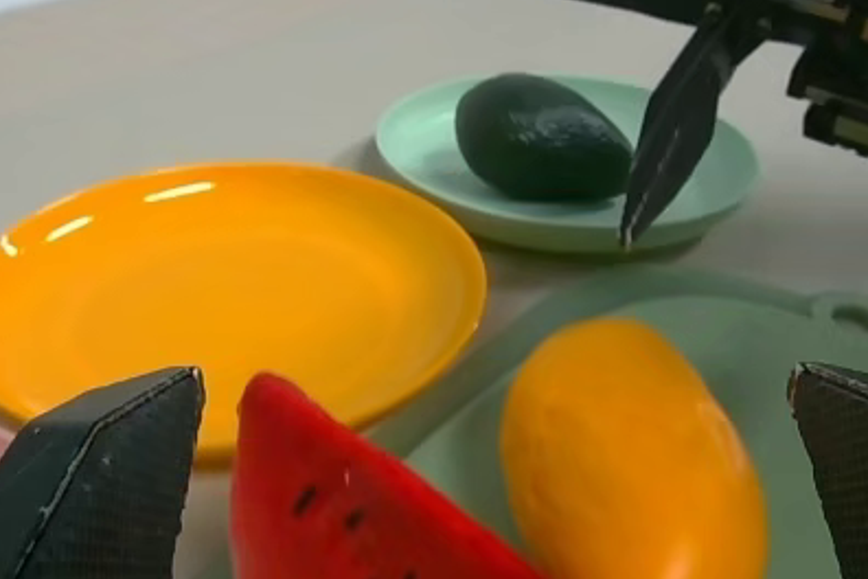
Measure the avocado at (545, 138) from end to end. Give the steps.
Physical size ≈ 7.6 cm
Edge pixels: (459, 138), (623, 138)
Size in the image = 623 − 459 = 164 px
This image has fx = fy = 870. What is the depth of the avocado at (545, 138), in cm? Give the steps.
Distance = focal length × physical size ÷ size in the image = 870 × 7.6 ÷ 164 = 40.3 cm
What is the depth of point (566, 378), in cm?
23.2
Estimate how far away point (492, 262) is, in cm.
38.0
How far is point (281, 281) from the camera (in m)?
0.362
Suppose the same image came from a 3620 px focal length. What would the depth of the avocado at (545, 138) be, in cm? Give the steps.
Distance = focal length × physical size ÷ size in the image = 3620 × 7.6 ÷ 164 = 167.8 cm
